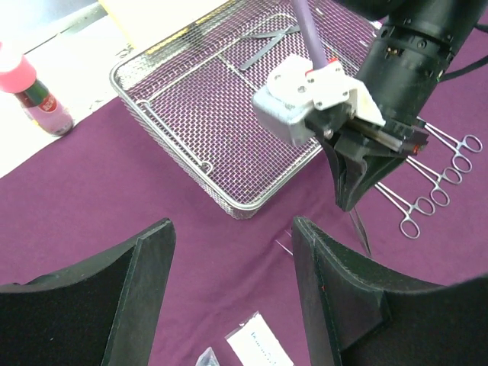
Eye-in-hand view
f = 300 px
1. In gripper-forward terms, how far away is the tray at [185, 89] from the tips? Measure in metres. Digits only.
0.307
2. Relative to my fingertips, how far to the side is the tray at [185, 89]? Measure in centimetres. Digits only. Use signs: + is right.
-7.9
